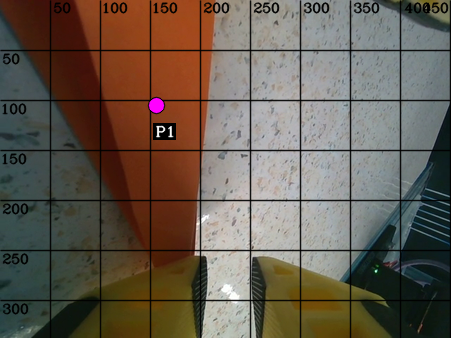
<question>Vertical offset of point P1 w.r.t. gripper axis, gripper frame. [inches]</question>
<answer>up 2.2</answer>
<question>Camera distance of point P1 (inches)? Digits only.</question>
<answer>2.8</answer>
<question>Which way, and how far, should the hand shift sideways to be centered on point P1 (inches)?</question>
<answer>left 0.8</answer>
